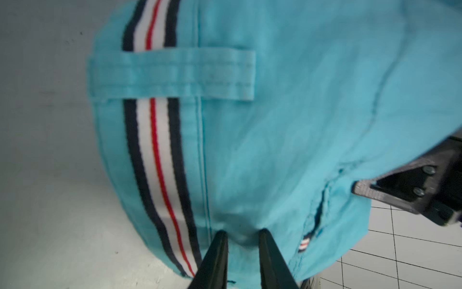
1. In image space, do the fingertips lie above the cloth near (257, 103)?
No.
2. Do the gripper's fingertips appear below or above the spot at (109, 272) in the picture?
Above.
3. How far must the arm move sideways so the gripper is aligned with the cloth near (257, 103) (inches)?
Right 0.3 inches.
